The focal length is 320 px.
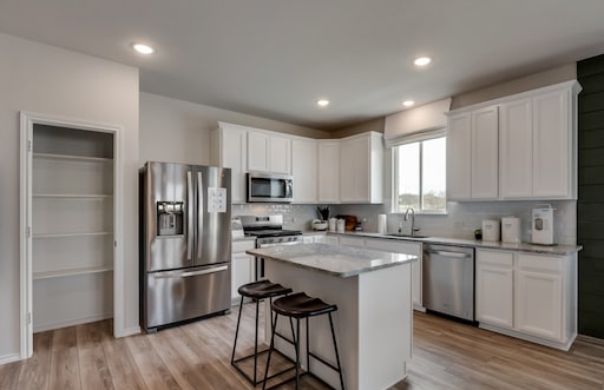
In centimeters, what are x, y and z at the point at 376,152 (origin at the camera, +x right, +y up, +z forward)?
(122, 68, 499)

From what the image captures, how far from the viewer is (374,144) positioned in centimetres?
495

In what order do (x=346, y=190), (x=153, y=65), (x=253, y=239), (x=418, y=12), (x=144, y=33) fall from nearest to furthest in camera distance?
1. (x=418, y=12)
2. (x=144, y=33)
3. (x=153, y=65)
4. (x=253, y=239)
5. (x=346, y=190)

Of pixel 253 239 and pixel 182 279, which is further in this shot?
pixel 253 239

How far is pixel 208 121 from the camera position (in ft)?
15.8

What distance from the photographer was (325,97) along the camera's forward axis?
424cm

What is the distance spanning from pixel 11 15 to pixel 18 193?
1395 mm

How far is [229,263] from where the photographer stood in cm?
394

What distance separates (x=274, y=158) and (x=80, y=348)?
3.19 m

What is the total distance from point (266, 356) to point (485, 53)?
3.43 m

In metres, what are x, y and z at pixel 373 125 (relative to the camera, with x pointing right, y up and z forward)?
(1.24, 1.18, 5.31)

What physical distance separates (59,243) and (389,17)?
4019 millimetres

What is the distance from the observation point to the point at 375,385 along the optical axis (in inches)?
83.9

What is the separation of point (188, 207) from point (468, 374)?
3123mm

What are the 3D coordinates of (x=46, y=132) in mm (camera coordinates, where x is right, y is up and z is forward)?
(-2748, 673, 3737)

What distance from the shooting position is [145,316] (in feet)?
11.2

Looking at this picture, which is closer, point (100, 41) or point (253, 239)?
point (100, 41)

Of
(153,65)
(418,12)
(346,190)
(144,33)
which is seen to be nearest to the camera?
(418,12)

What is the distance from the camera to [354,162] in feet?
16.9

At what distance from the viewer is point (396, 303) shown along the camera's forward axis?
2301 mm

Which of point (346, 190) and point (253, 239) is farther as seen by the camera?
point (346, 190)

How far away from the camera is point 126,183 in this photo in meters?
3.41

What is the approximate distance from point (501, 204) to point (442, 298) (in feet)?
4.33
